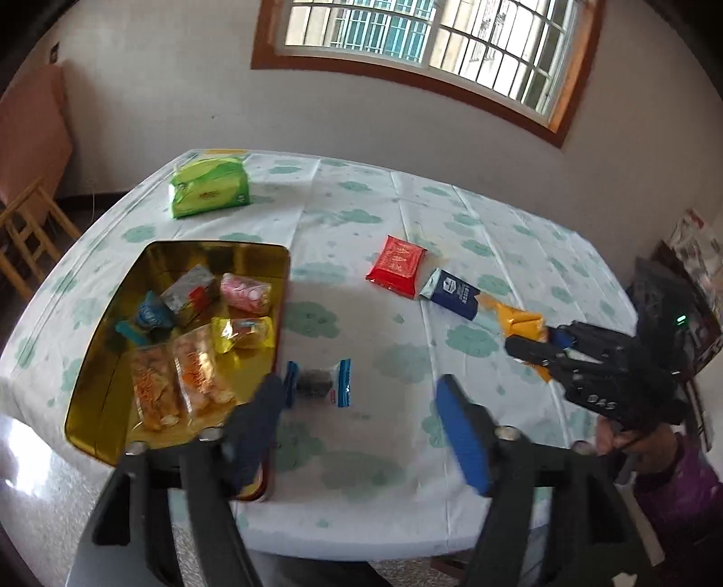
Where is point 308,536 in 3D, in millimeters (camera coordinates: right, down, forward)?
(-38, 170, 152)

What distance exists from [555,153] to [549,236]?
89.1 cm

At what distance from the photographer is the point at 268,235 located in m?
0.37

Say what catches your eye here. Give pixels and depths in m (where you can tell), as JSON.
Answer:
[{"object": "green tissue pack", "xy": [208, 188], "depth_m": 0.357}, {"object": "blue soda cracker packet", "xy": [454, 293], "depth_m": 0.332}, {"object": "red packet", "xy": [397, 265], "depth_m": 0.352}, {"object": "blue-ended dark snack", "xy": [318, 383], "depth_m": 0.227}, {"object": "gold toffee tin", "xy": [282, 288]}]

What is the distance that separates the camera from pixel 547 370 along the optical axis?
0.577 feet

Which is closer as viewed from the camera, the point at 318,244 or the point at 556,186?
the point at 318,244

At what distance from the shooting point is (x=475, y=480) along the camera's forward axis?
6.8 centimetres

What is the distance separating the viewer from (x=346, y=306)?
1.009 feet

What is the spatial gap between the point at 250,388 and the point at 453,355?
0.21m

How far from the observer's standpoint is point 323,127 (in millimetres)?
1073

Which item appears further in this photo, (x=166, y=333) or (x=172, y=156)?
(x=172, y=156)

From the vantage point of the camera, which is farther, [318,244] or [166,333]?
[318,244]

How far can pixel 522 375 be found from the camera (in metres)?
0.29

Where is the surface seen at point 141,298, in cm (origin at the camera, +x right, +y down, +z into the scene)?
(-24.2, -1.0, 23.9)

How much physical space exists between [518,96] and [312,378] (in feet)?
5.48

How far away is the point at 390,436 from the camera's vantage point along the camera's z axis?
0.723 feet

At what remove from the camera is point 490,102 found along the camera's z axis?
90.7 centimetres

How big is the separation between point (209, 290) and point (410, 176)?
54.6cm
